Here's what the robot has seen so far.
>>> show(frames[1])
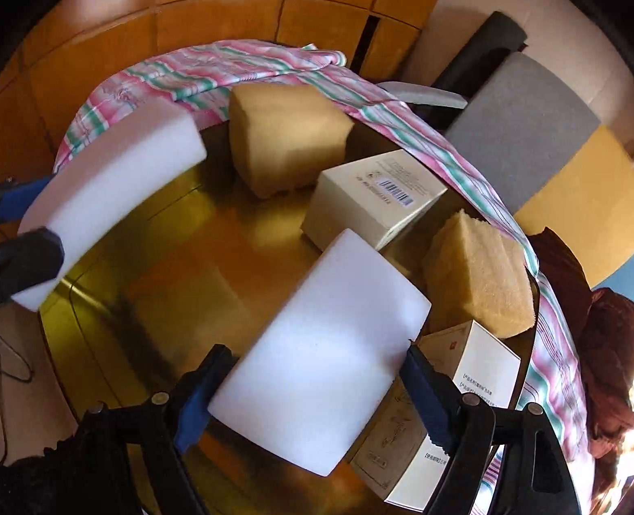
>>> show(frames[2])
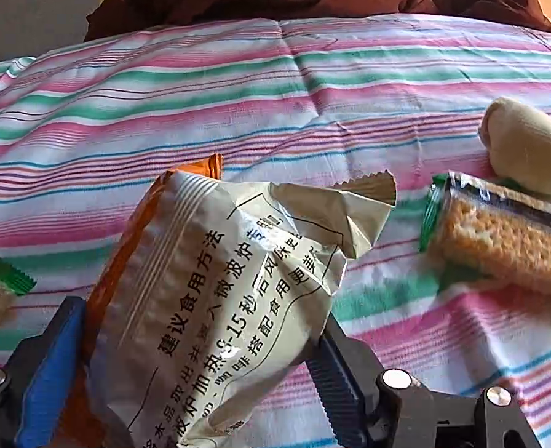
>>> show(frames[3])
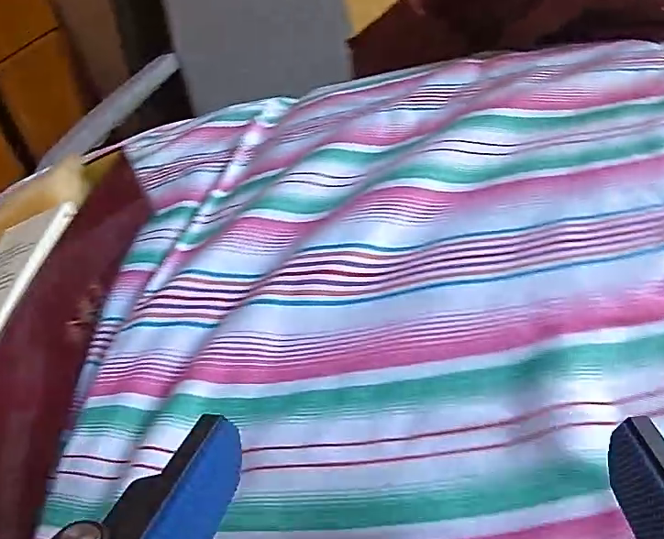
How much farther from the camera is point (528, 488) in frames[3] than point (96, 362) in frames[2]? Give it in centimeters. 5.3 cm
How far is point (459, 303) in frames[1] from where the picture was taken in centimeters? roughly 11.2 cm
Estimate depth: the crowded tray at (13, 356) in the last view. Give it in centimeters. roughly 20.4 cm
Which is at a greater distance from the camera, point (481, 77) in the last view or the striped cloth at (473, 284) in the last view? point (481, 77) in the last view
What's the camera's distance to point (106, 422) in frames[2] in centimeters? roughly 8.5 cm
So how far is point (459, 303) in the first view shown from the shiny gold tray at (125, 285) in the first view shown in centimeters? roughly 20.5 cm
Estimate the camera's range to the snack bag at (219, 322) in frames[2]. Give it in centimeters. roughly 8.2 cm
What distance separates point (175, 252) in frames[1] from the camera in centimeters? roughly 15.3 cm
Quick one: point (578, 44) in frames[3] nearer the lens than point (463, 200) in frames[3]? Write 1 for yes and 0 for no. 0
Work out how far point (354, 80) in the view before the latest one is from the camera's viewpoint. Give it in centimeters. roughly 27.2 cm
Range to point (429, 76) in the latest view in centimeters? roughly 40.1 cm
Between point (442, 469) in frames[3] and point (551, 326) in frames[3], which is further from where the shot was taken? point (551, 326) in frames[3]
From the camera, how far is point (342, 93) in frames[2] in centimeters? roughly 25.9 cm
